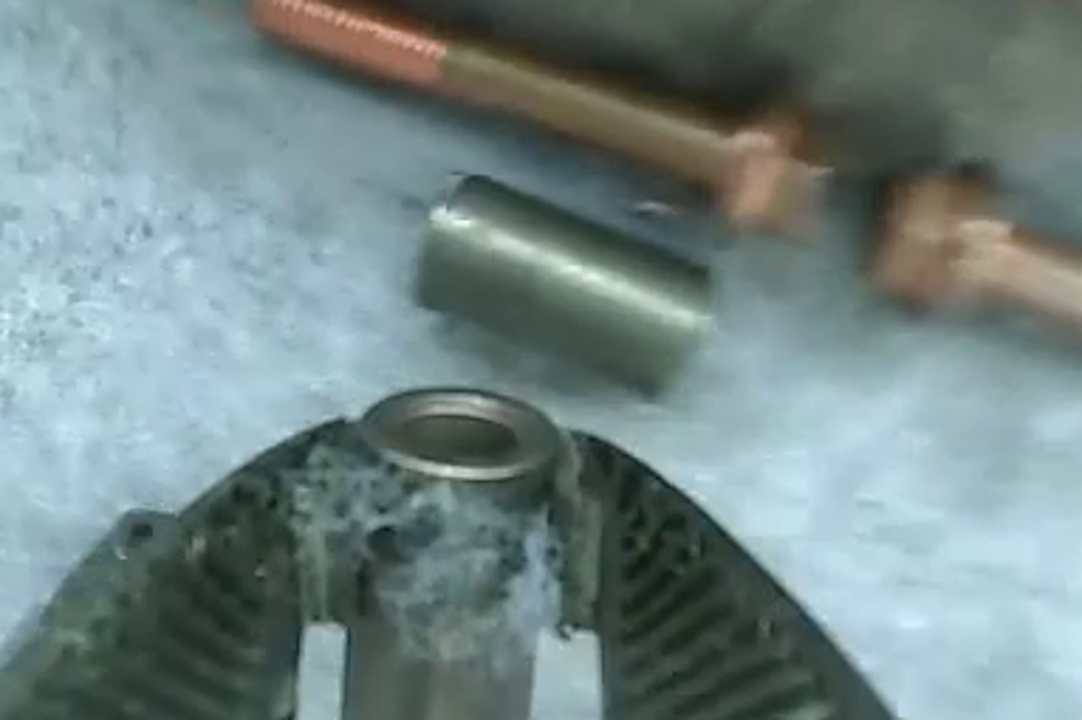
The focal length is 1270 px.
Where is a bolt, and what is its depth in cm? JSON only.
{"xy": [764, 170], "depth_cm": 14.3}
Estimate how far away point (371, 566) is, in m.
0.11
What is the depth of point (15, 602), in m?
0.18
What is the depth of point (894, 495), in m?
0.16
